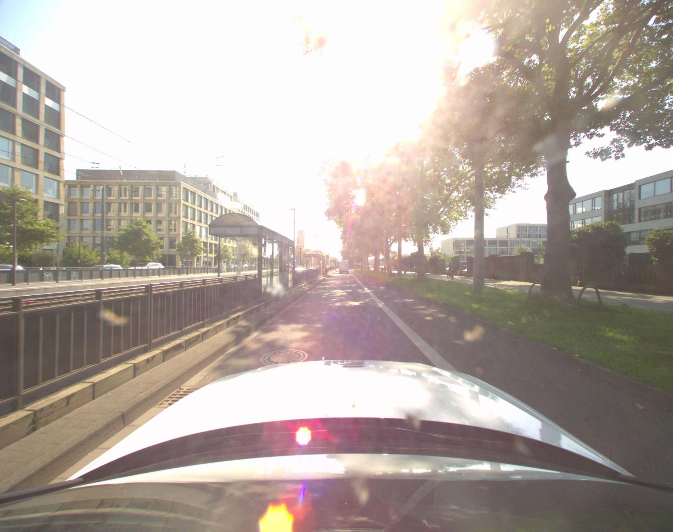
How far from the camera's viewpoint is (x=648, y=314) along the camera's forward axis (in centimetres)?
663

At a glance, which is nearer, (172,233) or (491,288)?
(491,288)

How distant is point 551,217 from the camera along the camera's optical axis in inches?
324

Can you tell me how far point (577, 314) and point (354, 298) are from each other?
745 centimetres

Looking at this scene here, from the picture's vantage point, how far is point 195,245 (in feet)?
153

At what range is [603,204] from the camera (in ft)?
158

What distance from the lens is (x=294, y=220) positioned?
15.1 m

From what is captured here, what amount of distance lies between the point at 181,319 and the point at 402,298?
8648 millimetres

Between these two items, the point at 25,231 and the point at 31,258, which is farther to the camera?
the point at 31,258

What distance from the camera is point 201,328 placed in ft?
15.8

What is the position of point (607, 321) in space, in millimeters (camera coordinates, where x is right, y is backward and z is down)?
(6113, -5774, 1296)

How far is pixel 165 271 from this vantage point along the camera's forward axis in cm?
2509

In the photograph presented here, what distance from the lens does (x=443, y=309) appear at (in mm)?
8227

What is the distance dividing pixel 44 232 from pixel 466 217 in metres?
41.0

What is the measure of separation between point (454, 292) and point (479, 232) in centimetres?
346

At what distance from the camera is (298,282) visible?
50.7 feet

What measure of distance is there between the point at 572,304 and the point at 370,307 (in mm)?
5911

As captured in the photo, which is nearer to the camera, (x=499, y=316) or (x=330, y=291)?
(x=499, y=316)

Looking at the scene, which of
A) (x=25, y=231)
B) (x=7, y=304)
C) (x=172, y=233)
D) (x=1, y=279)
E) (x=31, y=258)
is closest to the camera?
(x=7, y=304)

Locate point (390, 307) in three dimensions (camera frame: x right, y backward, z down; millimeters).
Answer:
(1750, -9023, 1511)

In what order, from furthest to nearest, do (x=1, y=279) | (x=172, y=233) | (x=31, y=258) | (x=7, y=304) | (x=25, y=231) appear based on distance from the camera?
(x=172, y=233) → (x=31, y=258) → (x=25, y=231) → (x=1, y=279) → (x=7, y=304)

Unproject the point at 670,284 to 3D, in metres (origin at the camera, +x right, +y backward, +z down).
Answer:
(15.47, -11.84, 0.91)

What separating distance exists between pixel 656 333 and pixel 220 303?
29.0 feet
